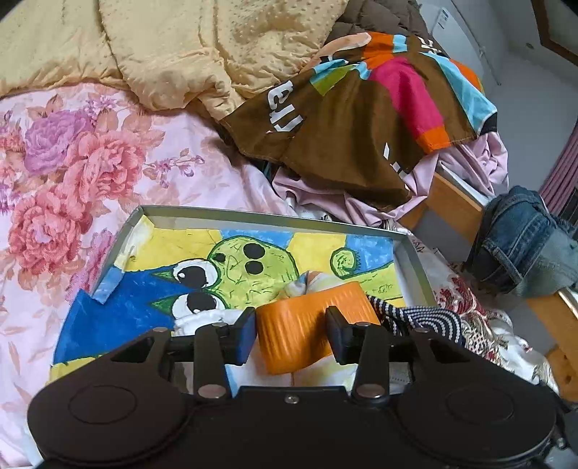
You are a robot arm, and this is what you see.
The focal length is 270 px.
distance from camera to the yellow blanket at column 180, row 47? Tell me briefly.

Estimated at 0.409 m.

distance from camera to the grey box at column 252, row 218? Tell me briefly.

Estimated at 0.328 m.

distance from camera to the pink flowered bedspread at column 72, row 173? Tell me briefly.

Estimated at 0.285 m.

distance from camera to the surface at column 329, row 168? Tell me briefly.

Estimated at 0.372 m.

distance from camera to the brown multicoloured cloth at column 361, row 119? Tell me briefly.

Estimated at 0.356 m.

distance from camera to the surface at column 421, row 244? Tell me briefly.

Estimated at 0.393 m.

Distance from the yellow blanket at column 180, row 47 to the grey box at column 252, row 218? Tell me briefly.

~0.433 m

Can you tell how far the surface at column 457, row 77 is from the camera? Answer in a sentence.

Its depth is about 0.341 m.

